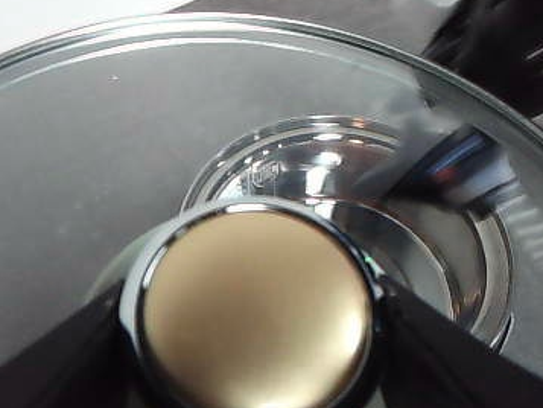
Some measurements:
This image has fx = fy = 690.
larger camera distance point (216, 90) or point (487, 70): point (216, 90)
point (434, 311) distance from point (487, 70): 22.4 cm
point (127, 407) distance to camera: 11.5 cm
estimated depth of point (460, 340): 10.4 cm
